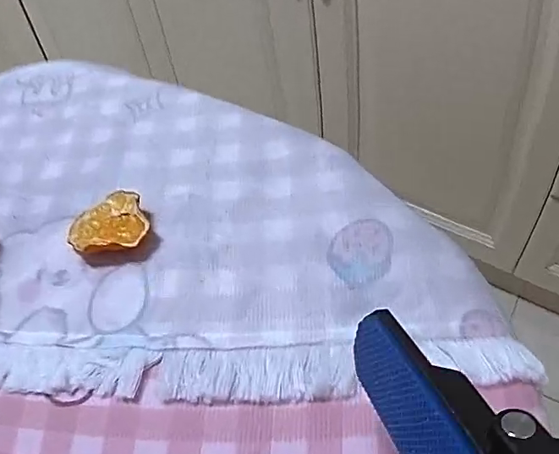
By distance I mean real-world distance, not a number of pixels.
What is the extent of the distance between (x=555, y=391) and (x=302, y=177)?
0.852 meters

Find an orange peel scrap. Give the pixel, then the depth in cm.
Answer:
(110, 226), 22.2 cm

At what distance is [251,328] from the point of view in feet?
0.640

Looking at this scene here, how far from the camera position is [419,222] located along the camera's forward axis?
21.9cm

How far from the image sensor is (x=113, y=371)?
0.185 meters

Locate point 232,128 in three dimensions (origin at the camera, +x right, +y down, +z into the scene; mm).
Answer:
(-24, -50, 265)

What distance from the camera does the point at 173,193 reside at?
0.792ft

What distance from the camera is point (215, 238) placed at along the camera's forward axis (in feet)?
0.733

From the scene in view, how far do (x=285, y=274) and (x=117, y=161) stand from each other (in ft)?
0.366

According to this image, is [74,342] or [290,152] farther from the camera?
[290,152]

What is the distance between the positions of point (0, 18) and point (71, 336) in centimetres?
117.1

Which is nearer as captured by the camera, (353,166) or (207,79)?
(353,166)

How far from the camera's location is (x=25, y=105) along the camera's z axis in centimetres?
29.7

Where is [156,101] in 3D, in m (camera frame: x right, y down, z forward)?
(-0.069, -0.071, 0.285)

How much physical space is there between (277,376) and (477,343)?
0.075 m

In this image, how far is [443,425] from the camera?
0.282 ft

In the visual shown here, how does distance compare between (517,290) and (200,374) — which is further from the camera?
(517,290)

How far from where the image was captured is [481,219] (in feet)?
2.777
